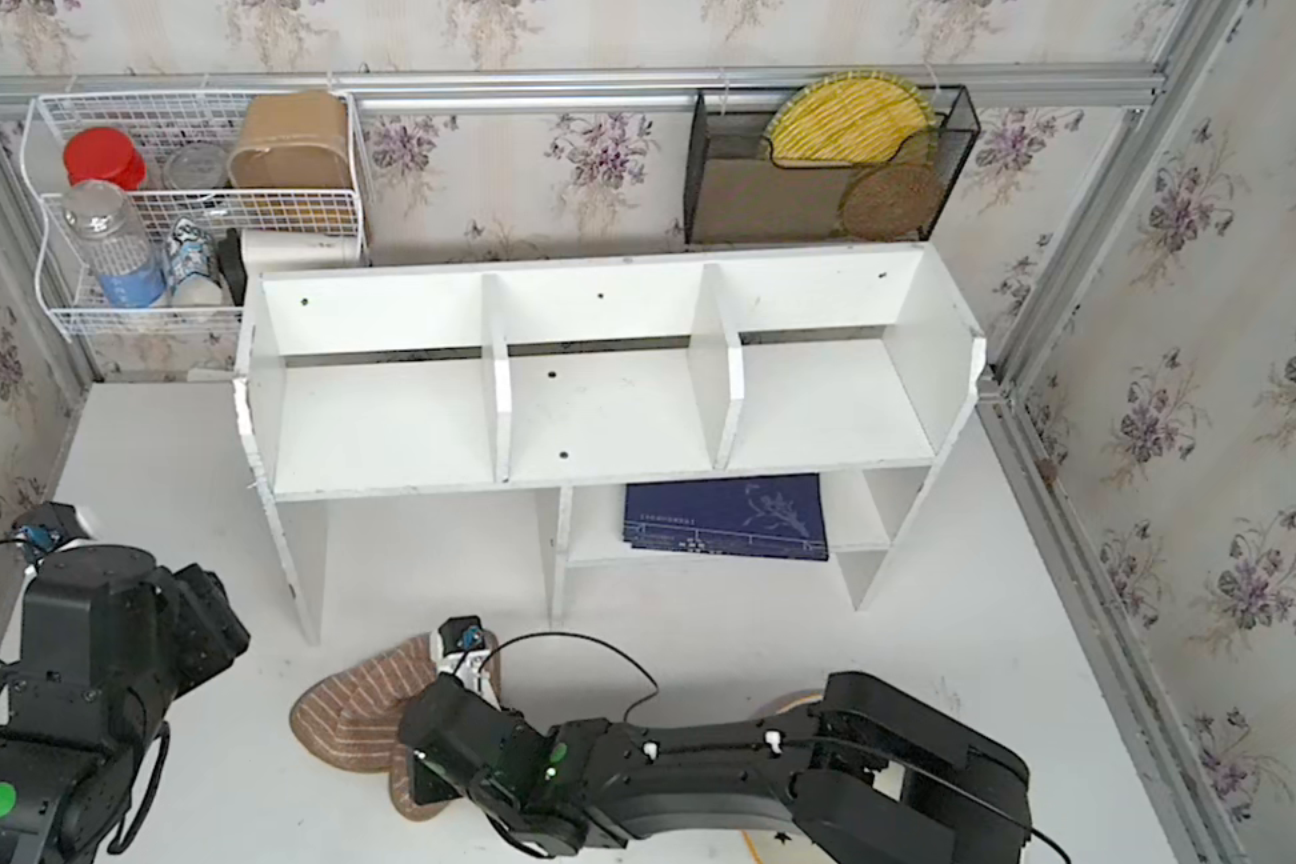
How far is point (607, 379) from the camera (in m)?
0.886
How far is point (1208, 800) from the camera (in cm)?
94.1
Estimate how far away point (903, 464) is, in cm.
83.4
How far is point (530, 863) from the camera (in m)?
0.852
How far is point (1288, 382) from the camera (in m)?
0.882
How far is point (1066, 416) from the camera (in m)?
1.195
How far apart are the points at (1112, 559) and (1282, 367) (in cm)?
29.3
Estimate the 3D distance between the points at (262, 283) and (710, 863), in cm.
62.1
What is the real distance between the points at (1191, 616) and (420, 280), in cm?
84.3
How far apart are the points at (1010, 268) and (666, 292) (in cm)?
58.2
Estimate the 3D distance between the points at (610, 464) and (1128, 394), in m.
0.663
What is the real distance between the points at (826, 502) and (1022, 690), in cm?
27.2
